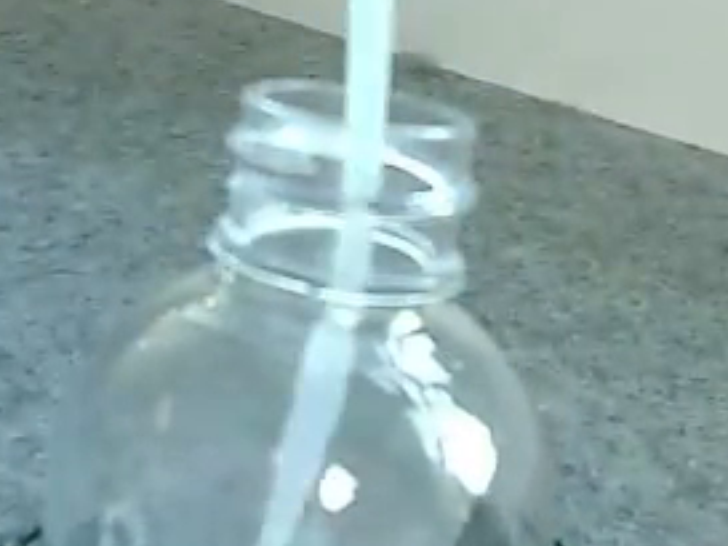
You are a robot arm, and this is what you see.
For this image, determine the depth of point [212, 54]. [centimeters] 50.6 cm
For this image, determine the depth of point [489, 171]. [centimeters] 44.3 cm
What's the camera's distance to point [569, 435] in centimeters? 32.3 cm
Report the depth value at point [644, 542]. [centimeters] 29.4 cm
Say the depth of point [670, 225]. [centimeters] 42.0 cm
